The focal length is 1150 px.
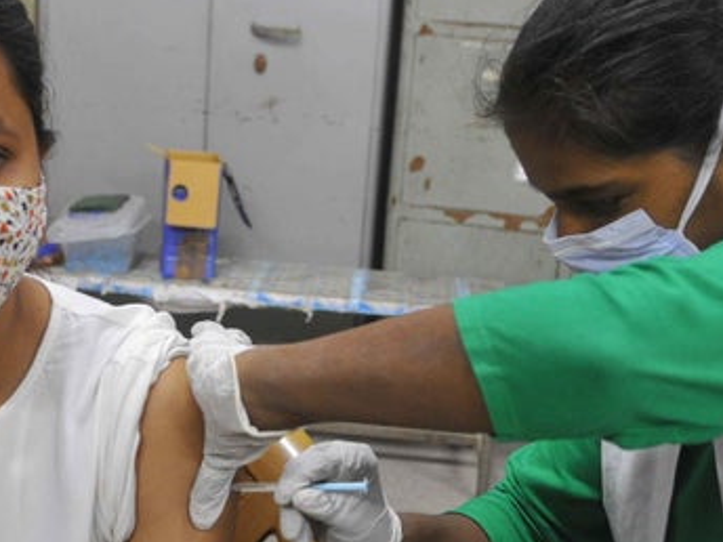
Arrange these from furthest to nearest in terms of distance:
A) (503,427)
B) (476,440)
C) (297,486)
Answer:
(476,440) > (297,486) > (503,427)

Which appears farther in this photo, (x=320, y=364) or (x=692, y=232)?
(x=692, y=232)

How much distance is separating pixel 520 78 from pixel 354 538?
1.54 feet

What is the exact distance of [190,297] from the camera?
3.38 metres

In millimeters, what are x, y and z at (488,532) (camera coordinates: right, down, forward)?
(149, 308, 1349)

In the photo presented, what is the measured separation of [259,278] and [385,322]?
2.66m

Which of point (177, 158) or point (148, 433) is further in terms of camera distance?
point (177, 158)

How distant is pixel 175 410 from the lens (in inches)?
44.3

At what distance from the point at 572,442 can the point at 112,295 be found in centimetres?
238

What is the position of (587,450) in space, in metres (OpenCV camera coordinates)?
(0.27, 0.22, 1.40)

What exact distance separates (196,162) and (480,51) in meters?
0.97

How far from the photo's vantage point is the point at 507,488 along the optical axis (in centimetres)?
144

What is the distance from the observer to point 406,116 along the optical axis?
3790 millimetres

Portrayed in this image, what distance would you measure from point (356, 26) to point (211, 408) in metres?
2.84

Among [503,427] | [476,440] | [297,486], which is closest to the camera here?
[503,427]

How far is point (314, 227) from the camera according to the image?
12.7 ft

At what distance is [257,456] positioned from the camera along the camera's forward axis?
1.11 metres

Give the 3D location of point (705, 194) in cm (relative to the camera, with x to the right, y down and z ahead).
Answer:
(33, -7, 111)

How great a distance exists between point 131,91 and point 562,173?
2.90 meters

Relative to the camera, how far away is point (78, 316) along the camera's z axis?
3.90 ft

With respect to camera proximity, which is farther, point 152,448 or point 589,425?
point 152,448

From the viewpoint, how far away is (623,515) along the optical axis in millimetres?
1290

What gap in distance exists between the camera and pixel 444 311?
2.92 feet
